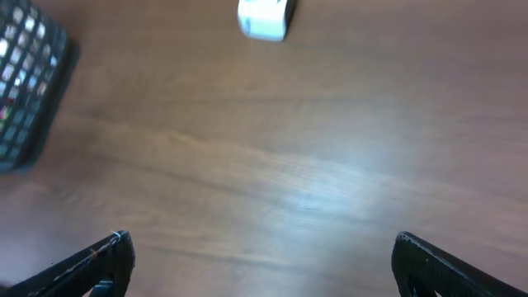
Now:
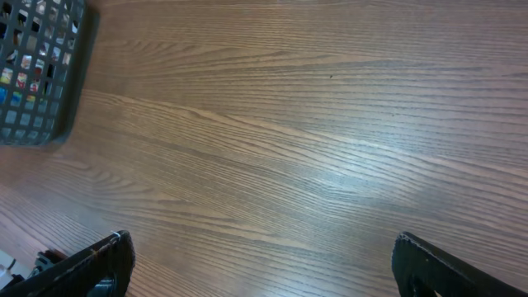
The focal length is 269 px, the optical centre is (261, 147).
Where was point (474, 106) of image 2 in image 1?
[411, 133]
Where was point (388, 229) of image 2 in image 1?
[349, 240]
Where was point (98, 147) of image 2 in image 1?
[69, 171]
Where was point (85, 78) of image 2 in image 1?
[60, 104]
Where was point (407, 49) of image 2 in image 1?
[358, 86]
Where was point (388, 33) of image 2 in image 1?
[342, 73]
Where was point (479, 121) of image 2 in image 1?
[416, 145]
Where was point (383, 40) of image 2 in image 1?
[338, 79]
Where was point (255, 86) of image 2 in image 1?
[230, 114]
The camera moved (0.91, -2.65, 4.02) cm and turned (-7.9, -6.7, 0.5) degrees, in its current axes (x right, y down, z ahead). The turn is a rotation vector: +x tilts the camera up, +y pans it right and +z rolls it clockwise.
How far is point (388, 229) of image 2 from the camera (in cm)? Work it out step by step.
In image 1: (349, 240)
Lens distortion: small
Without the rotation = (349, 240) rotated by (7.9, 6.7, -0.5) degrees = (382, 202)
Parallax in y = 202 - 229 = -27 px
Pixels from centre = 202 - 147 = 55 px
Depth = (focal length · move down - pixels from centre · move ahead) / parallax = (269 · (-2.65) - 55 · 4.02) / (-27) = (-712.85 - 221.1) / (-27) = -933.95 / (-27) = 34.6 cm
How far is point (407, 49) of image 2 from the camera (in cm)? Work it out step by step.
In image 1: (358, 86)
Lens distortion: small
Without the rotation = (358, 86) rotated by (7.9, 6.7, -0.5) degrees = (400, 40)
Parallax in y = 40 - 49 = -9 px, too small to triangulate
Estimated depth ≈ 36.7 cm
